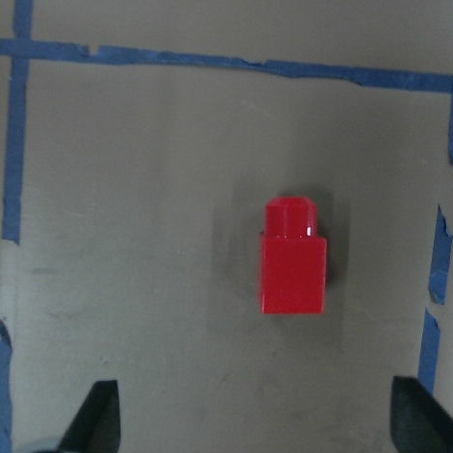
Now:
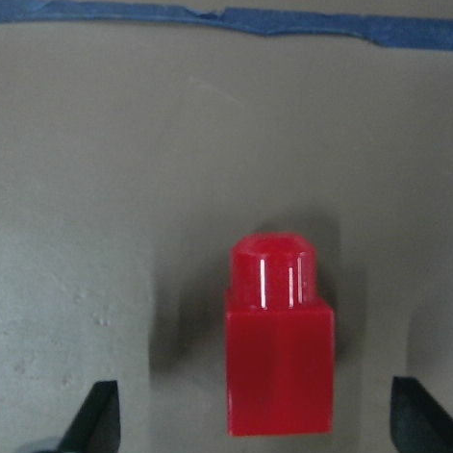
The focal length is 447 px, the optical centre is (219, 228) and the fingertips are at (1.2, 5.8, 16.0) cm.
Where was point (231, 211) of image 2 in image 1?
[264, 183]
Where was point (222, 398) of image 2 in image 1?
[254, 304]
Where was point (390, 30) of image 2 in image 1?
[367, 76]
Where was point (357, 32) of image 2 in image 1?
[347, 76]
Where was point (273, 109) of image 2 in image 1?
[294, 121]
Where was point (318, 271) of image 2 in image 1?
[318, 221]
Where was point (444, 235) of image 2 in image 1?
[399, 204]
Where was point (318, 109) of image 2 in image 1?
[322, 122]
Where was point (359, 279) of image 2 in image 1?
[344, 231]
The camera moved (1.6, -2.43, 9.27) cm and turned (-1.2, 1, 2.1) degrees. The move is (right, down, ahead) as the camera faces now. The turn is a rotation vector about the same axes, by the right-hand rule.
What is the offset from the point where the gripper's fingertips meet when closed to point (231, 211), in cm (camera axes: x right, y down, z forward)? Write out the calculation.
Match in image 1: (264, 183)
Lens distortion: small
With the camera's turn undone = (264, 183) rotated by (1.2, -1, -2.1) degrees = (254, 172)
Disparity in y = 172 - 211 = -39 px
Pixels from centre = 172 - 228 = -56 px
Depth = (focal length × move down - pixels from centre × move ahead) / disparity = (447 × (-2.43) - (-56) × 9.27) / (-39) = (-1086.21 - (-519.12)) / (-39) = -567.09 / (-39) = 14.5 cm
Right of the camera = (x - centre x) × depth / focal length = (231 - 219) × 14.5 / 447 = 0.4 cm
Down from the camera = (y - centre y) × depth / focal length = (211 - 228) × 14.5 / 447 = -0.6 cm
Offset = (right, down, depth) - fingertips = (0.4, -0.6, 14.5) - (1.2, 5.8, 16.0) = (-0.8, -6.4, -1.5) cm
Between the fingers? no
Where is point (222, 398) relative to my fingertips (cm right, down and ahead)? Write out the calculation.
Match in image 1: (254, 304)
Lens distortion: small
With the camera's turn undone = (254, 304) rotated by (1.2, -1, -2.1) degrees = (249, 293)
Disparity in y = 293 - 398 = -105 px
Pixels from centre = 293 - 228 = 65 px
Depth = (focal length × move down - pixels from centre × move ahead) / disparity = (447 × (-2.43) - 65 × 9.27) / (-105) = (-1086.21 - 602.55) / (-105) = -1688.76 / (-105) = 16.1 cm
Right of the camera = (x - centre x) × depth / focal length = (222 - 219) × 16.1 / 447 = 0.1 cm
Down from the camera = (y - centre y) × depth / focal length = (398 - 228) × 16.1 / 447 = 6.1 cm
Offset = (right, down, depth) - fingertips = (0.1, 6.1, 16.1) - (1.2, 5.8, 16.0) = (-1.1, 0.3, 0.1) cm
Between the fingers? yes
